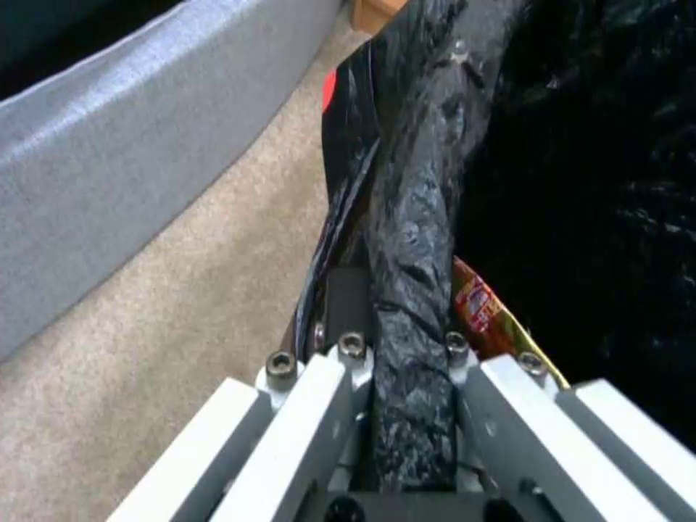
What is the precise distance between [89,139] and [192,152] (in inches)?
5.23

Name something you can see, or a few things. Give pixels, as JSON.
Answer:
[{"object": "brown-gold snack wrapper", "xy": [486, 312]}]

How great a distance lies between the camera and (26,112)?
0.306m

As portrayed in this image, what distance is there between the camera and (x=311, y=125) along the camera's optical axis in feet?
2.035

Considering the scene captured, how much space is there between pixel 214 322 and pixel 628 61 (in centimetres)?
43.6

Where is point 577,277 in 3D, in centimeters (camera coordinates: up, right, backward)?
(-0.9, 15.6, -23.8)

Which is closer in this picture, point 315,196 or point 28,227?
point 28,227

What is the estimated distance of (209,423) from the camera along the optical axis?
7.6 cm

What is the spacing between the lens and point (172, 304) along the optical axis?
45.2cm

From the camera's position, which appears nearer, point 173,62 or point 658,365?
point 658,365

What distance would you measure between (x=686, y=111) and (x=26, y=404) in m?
0.579

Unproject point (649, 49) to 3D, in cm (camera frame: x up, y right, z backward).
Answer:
(7.6, 14.6, -16.9)

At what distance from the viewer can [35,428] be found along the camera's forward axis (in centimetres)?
37.1

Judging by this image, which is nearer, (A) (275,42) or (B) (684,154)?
(B) (684,154)

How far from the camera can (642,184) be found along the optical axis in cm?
19.7

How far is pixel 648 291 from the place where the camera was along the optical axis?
20.6cm

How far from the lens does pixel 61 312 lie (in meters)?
0.415

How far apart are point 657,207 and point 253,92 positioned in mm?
479
